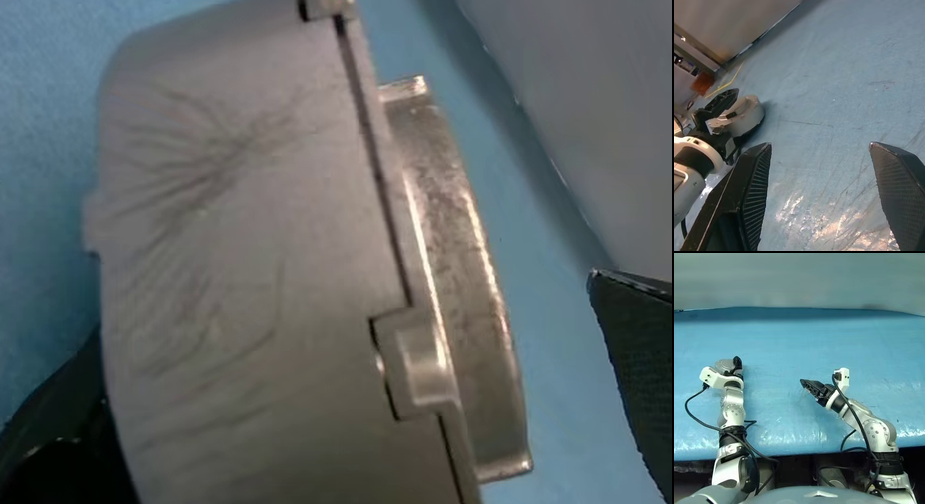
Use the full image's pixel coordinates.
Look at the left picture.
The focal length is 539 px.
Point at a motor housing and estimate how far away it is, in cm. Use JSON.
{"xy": [264, 282], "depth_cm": 5.8}
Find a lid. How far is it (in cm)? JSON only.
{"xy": [447, 271], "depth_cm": 6.4}
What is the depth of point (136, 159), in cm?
6.1
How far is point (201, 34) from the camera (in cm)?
6.7
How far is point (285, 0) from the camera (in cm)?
6.7
